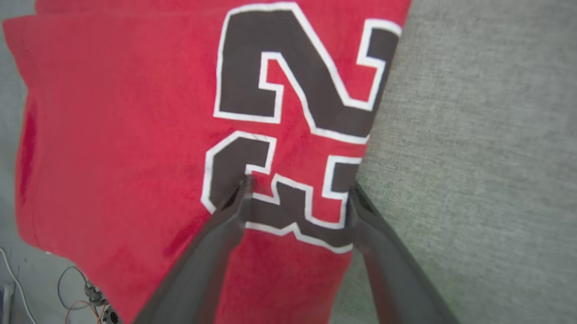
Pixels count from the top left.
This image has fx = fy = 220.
In the real scene, point (442,170) and point (261,154) are separated by 2.9 inches, point to point.
In the real scene, point (400,155) and point (501,119) are separated by 1.4 inches, point to point.
In the real scene, point (181,57) and point (153,110) are separated by 1.2 inches, point to point.
From the viewpoint of this photo, point (261,154) is 4.0 inches away.
The distance between the lens and point (181,57) is 4.3 inches.
The range from the camera to point (442,170) is 3.3 inches.
The range from the camera to point (153,110) is 4.6 inches.
